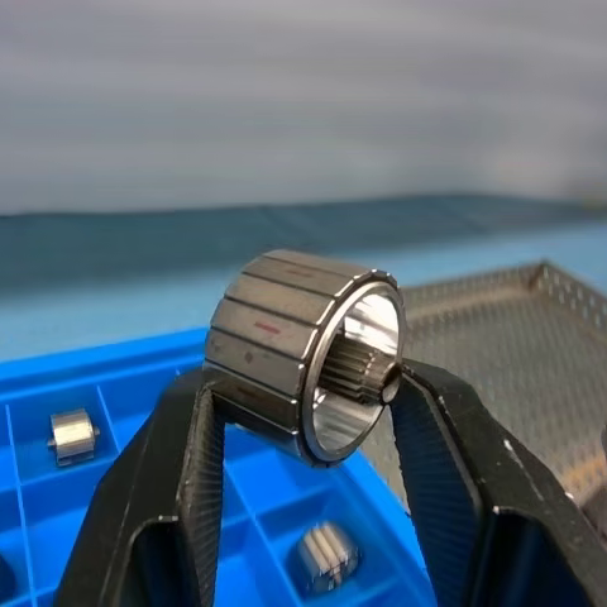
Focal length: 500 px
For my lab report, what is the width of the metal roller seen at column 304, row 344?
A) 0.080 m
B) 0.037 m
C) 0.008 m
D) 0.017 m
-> B
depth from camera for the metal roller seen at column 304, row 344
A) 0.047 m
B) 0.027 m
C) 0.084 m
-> C
